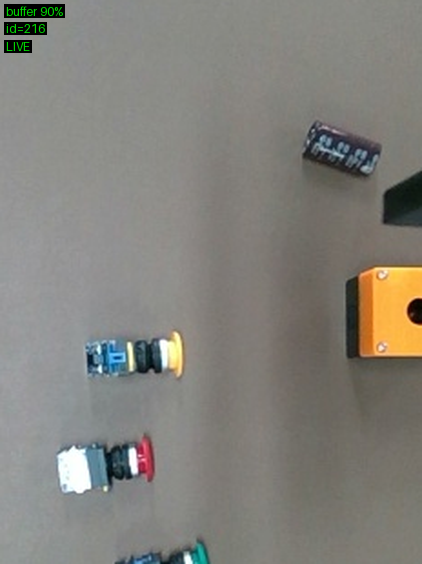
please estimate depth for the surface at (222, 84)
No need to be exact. around 66 centimeters
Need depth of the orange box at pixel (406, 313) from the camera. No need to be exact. around 59 centimeters
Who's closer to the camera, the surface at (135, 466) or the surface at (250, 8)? the surface at (135, 466)
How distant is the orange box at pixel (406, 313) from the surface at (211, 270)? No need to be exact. around 17 centimeters
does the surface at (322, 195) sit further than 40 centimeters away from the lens yes
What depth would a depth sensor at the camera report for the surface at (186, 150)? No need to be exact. around 64 centimeters
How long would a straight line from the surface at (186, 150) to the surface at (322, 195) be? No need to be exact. around 13 centimeters
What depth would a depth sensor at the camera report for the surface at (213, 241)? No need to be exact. around 64 centimeters
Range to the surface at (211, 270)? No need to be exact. around 63 centimeters
